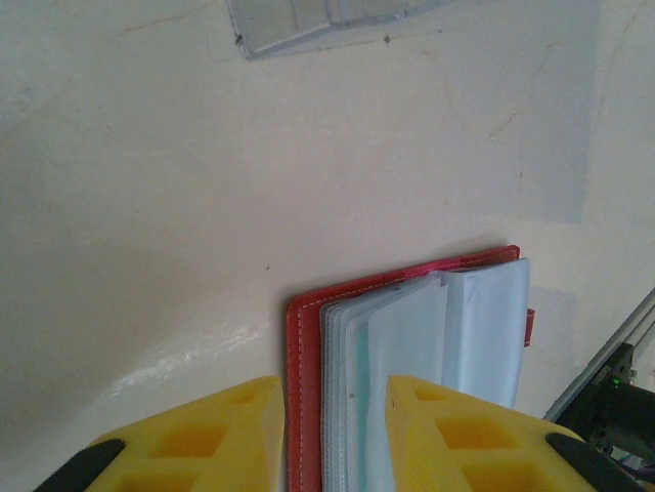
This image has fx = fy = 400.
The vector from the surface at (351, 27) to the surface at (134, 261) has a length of 4.0 inches.
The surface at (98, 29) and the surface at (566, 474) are 4.7 inches apart.
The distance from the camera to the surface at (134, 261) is 3.9 inches.
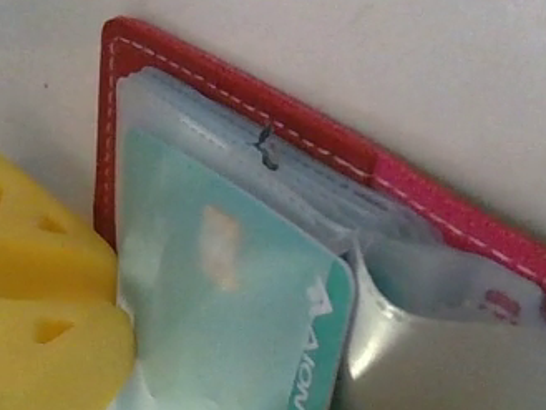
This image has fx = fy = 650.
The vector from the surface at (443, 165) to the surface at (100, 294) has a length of 2.9 inches.
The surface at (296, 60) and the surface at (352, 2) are 0.5 inches apart.
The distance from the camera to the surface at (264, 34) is 3.6 inches.
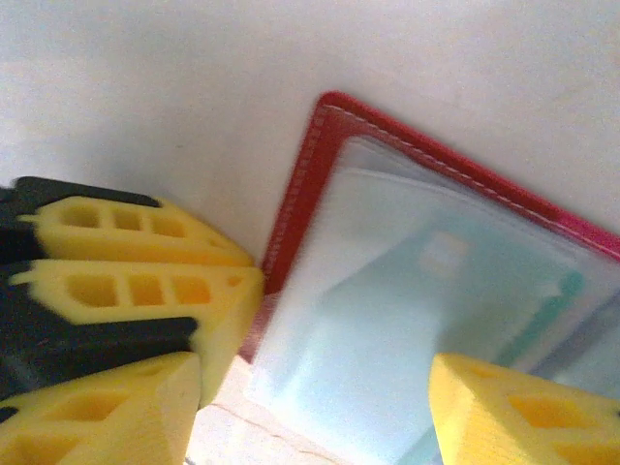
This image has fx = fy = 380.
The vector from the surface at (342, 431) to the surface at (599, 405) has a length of 3.1 inches.
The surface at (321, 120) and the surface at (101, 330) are 2.7 inches apart.
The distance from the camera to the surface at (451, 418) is 3.1 inches.
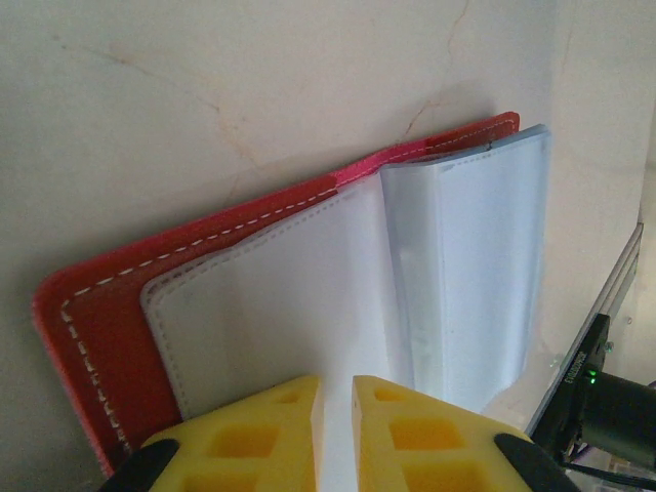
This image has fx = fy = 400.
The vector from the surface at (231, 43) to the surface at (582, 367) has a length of 15.0 inches.
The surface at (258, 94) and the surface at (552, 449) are 13.8 inches apart.
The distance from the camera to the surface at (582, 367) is 13.4 inches.
